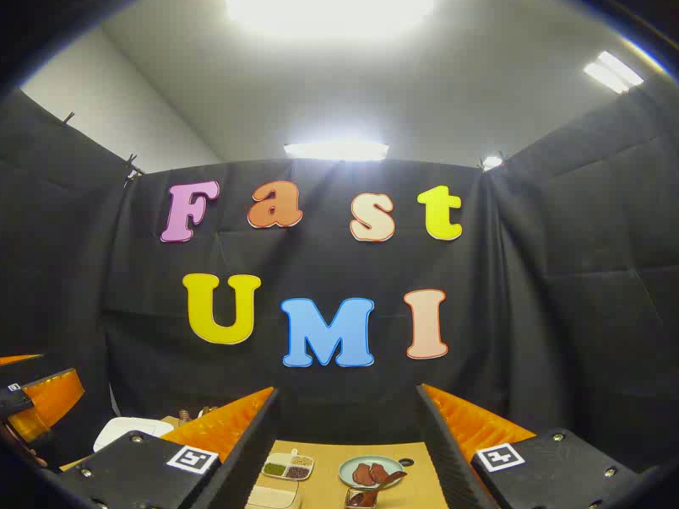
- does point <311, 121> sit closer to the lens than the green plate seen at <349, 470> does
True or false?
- False.
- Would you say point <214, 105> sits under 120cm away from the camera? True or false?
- False.
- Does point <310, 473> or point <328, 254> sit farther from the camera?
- point <328, 254>
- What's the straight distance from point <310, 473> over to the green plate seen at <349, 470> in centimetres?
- Close to 12.6cm.
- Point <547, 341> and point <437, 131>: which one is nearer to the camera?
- Point <547, 341> is closer to the camera.
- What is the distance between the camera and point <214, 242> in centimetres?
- It's roughly 106.3cm from the lens.
